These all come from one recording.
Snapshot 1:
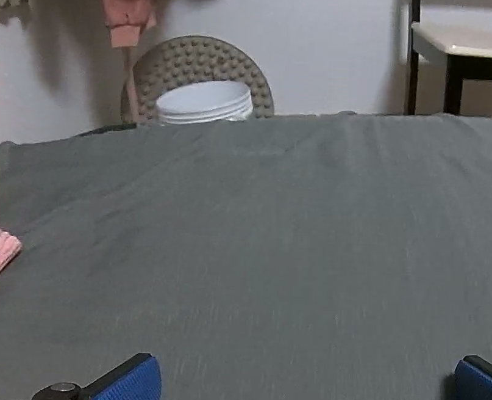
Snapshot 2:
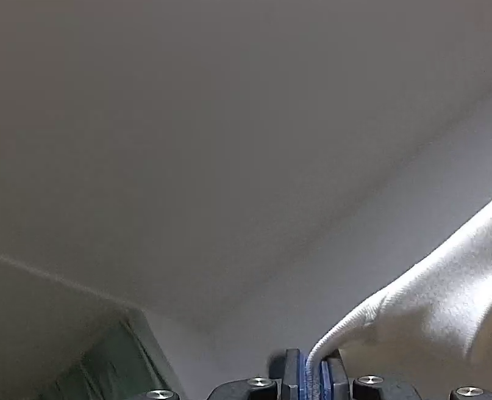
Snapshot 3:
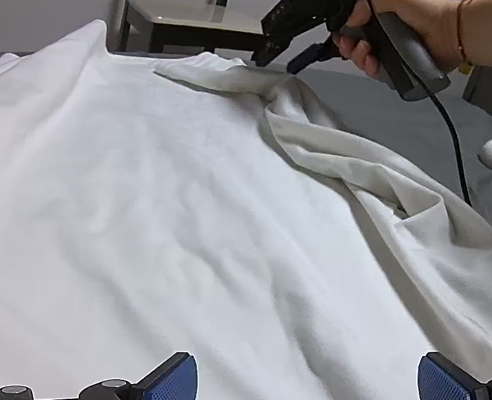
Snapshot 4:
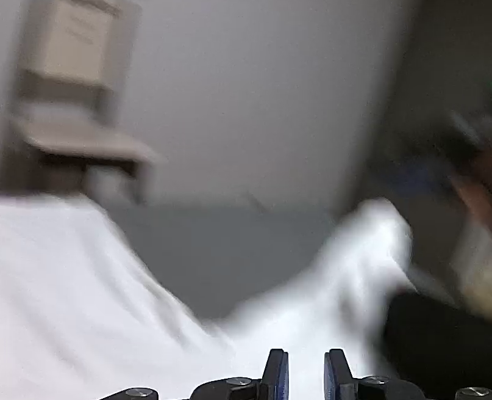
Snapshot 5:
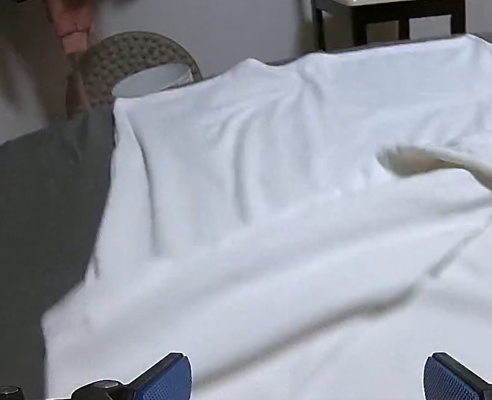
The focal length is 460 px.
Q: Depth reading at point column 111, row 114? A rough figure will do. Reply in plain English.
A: 520 mm.
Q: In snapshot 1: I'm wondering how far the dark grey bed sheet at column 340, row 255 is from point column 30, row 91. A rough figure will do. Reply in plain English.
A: Looks like 1146 mm.
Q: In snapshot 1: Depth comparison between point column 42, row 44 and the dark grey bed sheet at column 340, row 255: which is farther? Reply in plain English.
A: Point column 42, row 44 sits farther back.
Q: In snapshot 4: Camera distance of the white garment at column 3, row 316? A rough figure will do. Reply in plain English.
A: Estimated at 340 mm.
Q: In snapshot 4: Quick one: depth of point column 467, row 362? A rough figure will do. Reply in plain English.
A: I'd say 370 mm.
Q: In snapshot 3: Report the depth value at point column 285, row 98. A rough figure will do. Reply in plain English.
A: It's 447 mm away.
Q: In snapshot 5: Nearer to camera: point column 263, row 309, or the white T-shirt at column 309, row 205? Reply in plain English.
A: Point column 263, row 309, I think.
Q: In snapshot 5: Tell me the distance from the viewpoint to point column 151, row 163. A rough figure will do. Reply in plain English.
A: Estimated at 386 mm.
